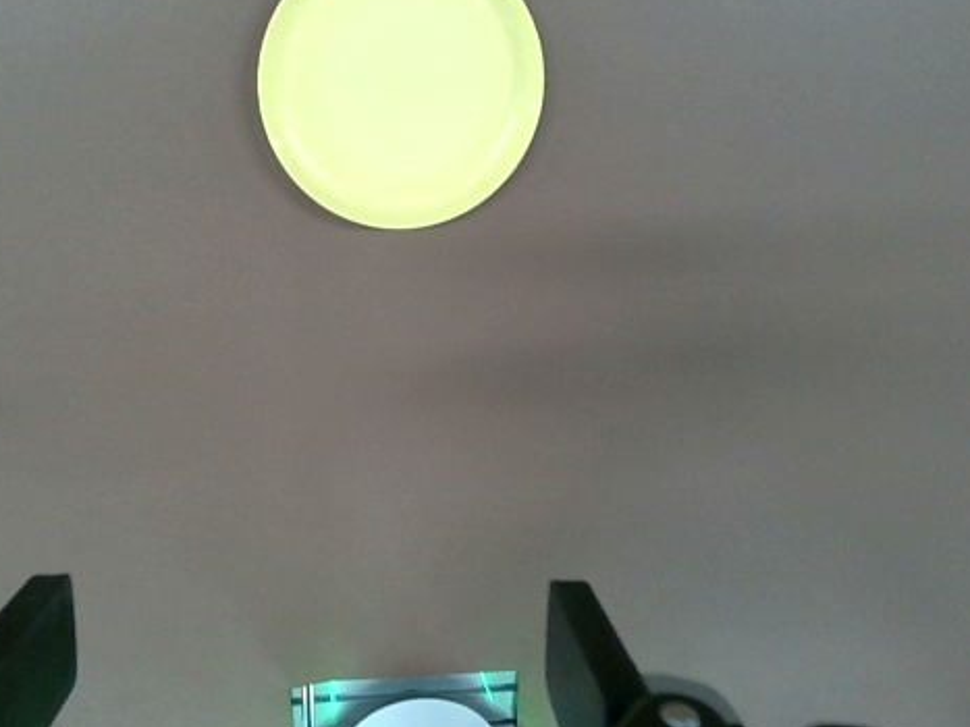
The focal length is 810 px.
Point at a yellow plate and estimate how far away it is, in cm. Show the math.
Position in the image: (401, 57)
Edge pixels: (258, 79), (543, 79)
Apparent size = 543 - 258 = 285 px
Real size ≈ 18.4 cm
Depth = focal length × real size / apparent size = 810 × 18.4 / 285 = 52.3 cm
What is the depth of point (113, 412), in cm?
57.8
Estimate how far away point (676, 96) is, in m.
0.541
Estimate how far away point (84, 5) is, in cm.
50.1
